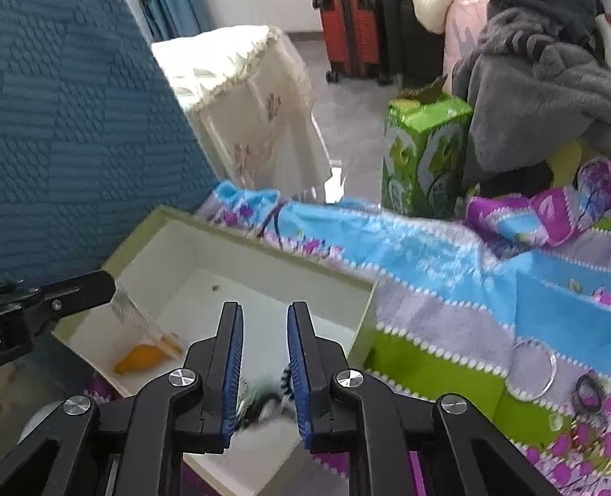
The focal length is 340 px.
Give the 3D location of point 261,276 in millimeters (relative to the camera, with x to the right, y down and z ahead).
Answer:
(-43, 28, 336)

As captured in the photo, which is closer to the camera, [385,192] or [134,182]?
[134,182]

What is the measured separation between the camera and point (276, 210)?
1.458 feet

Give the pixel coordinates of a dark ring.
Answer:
(590, 390)

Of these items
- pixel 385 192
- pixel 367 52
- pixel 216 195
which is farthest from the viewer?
pixel 367 52

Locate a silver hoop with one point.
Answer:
(537,368)

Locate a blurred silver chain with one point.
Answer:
[143,326]

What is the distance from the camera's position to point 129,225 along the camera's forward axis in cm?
34.7

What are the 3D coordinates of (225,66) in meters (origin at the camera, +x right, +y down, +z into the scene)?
(-0.131, -0.312, 0.518)

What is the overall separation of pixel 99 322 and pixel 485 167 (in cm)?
67.2

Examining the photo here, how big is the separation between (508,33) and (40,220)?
0.77 meters

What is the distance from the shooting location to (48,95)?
22.6 cm

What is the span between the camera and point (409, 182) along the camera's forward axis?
737mm

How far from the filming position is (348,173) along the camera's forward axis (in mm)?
1109

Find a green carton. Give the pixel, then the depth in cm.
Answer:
(422, 153), 67.0 cm

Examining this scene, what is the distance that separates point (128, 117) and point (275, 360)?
30.0cm

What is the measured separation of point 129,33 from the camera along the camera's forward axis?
0.918ft

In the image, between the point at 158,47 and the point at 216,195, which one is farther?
the point at 158,47

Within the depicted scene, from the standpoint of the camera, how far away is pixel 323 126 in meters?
1.29

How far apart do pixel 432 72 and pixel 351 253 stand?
118.5 cm

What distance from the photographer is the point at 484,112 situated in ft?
1.85
